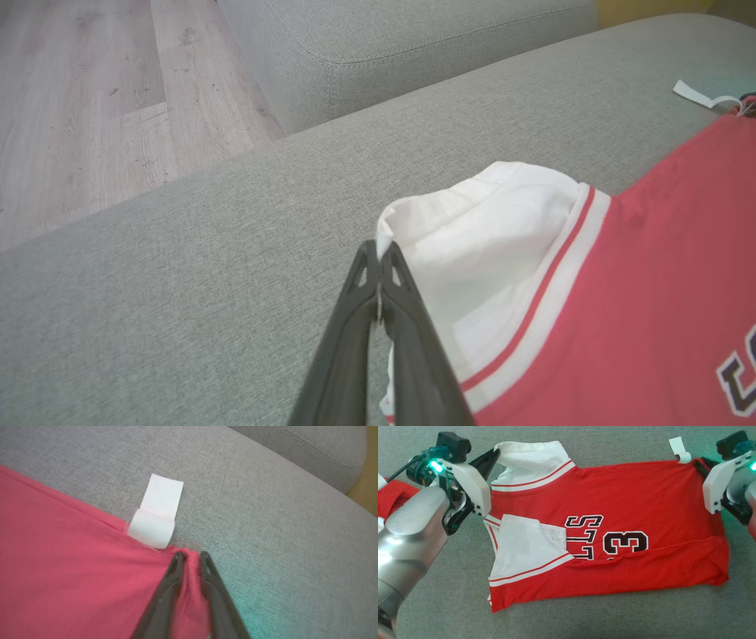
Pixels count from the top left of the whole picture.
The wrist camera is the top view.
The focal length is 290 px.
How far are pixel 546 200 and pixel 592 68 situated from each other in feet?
0.717

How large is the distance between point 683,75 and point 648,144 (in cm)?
14.6

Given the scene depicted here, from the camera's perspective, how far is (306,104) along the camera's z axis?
389 mm

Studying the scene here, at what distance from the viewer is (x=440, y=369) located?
0.198 feet

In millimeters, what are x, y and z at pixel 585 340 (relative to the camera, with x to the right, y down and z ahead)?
(95, 52, 129)

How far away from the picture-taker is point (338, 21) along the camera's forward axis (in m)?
0.365

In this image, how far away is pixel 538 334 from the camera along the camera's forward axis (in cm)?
13.0

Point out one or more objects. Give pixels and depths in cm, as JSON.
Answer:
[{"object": "white sleeve", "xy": [501, 236], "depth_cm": 14.2}]

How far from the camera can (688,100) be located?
23.9 centimetres

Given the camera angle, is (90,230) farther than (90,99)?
No

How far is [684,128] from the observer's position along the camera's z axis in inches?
8.53

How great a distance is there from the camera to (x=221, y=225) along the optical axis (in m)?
0.180

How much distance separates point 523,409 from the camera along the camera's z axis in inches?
4.48

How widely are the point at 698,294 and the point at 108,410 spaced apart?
29.3cm

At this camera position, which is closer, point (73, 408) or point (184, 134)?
point (73, 408)

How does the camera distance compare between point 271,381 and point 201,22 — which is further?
point 201,22

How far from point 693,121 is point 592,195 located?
0.525ft

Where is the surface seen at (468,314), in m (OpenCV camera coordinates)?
(0.043, 0.042, 0.137)
